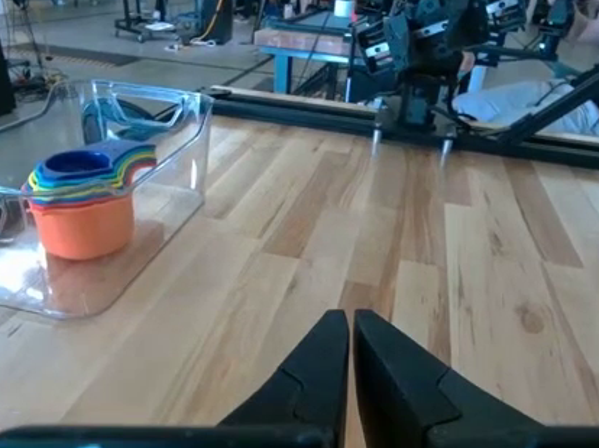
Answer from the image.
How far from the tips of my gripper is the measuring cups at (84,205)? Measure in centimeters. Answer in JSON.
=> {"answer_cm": 31.9}
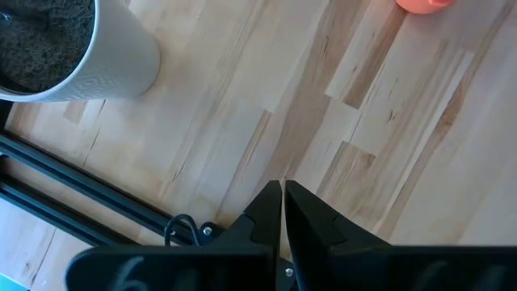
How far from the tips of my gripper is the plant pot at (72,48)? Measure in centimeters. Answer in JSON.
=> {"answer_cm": 21.9}
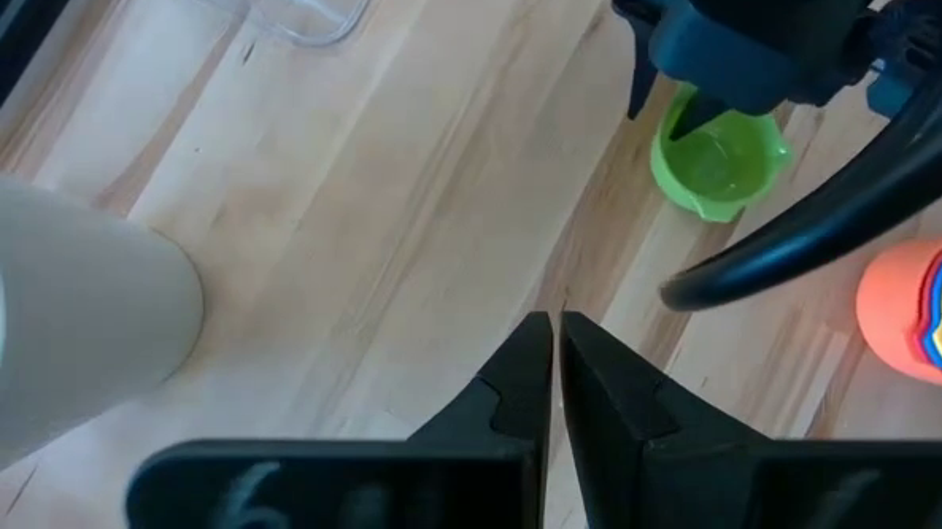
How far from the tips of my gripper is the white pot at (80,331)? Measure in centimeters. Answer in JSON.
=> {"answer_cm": 18.3}
